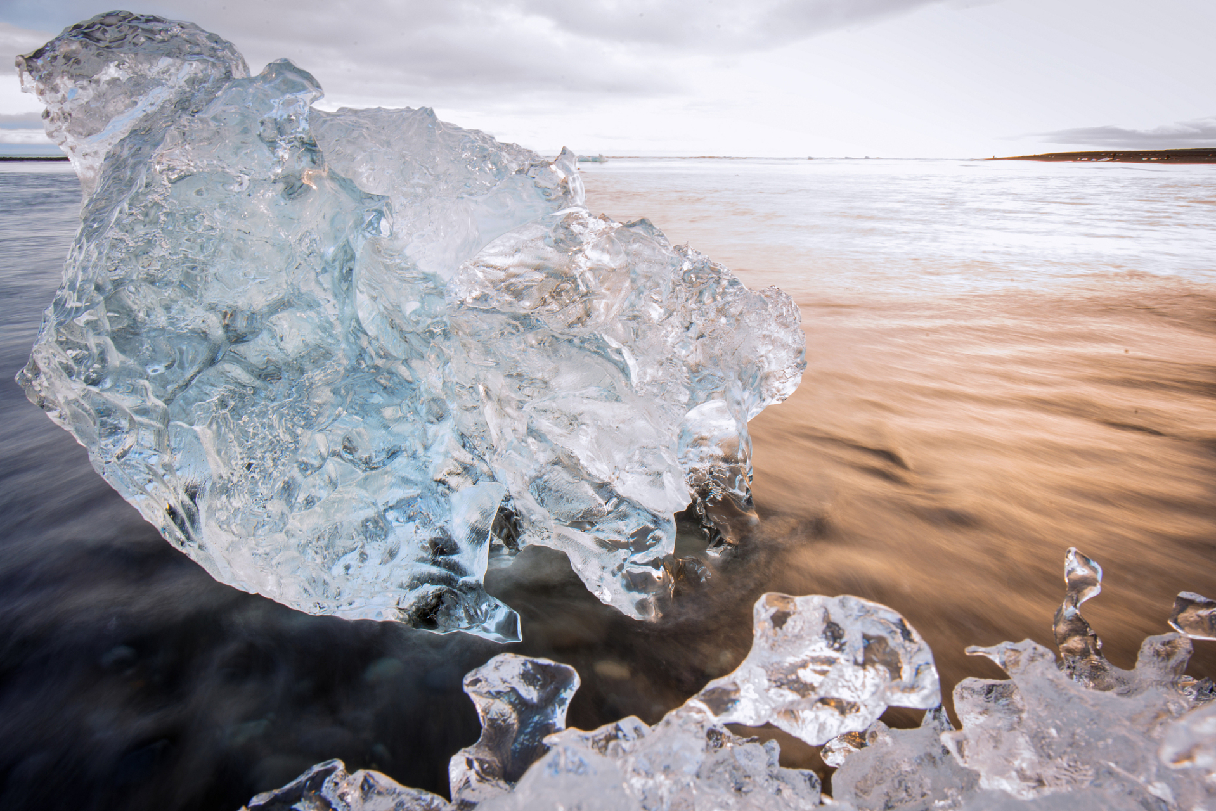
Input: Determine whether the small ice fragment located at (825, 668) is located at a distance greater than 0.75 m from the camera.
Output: no
